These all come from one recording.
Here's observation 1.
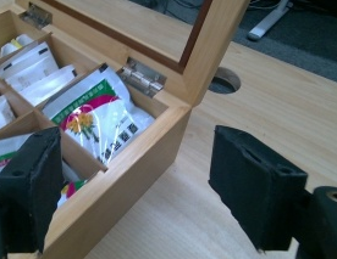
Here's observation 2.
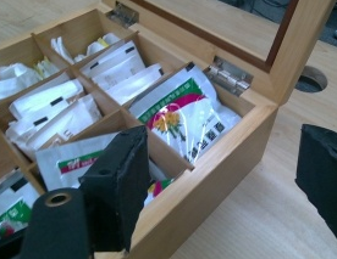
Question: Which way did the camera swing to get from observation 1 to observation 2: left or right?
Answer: left

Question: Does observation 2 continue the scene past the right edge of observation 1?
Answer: no

